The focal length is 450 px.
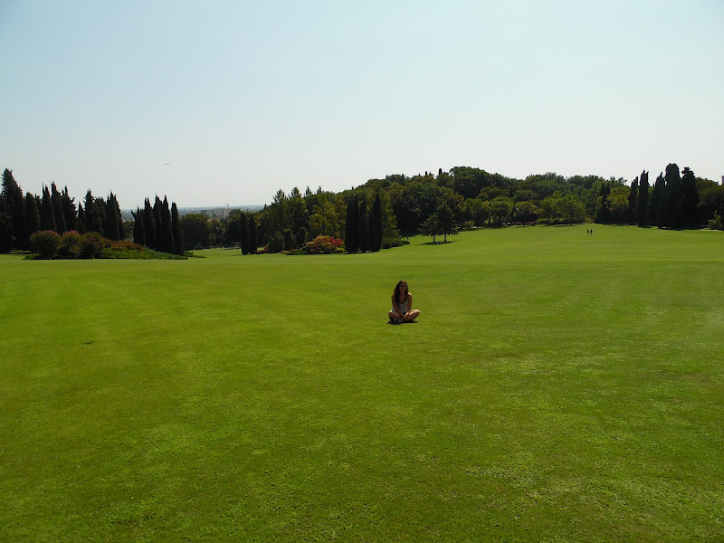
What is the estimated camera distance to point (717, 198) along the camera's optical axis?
74750mm

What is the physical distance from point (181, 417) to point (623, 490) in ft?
21.3

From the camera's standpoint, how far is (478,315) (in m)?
15.2

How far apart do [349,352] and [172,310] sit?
8.35 meters

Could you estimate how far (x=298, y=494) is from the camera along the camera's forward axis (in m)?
5.39

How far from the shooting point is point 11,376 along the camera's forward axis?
9492mm

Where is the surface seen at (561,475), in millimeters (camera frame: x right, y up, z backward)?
(2510, -2567, -5637)

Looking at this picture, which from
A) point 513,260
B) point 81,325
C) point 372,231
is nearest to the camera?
point 81,325

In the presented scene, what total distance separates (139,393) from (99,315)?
27.4 feet

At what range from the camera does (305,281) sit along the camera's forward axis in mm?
24125

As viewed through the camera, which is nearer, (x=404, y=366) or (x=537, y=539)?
(x=537, y=539)

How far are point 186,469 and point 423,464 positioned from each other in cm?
313

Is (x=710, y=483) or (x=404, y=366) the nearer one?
(x=710, y=483)

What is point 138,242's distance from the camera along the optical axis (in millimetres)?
73875

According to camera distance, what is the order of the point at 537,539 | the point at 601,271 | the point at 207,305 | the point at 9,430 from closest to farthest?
the point at 537,539
the point at 9,430
the point at 207,305
the point at 601,271

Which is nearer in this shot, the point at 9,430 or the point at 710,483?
the point at 710,483

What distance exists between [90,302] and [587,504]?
18047mm

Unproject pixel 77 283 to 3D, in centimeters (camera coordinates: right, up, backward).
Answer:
(-1382, -59, -2175)

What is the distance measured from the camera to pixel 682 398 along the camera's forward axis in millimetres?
7699

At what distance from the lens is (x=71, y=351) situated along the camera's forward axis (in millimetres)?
11289

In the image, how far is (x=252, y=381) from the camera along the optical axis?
8992mm

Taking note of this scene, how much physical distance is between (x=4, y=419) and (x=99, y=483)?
10.7ft

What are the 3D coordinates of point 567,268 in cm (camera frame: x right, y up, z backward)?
(1237, 19, -2692)
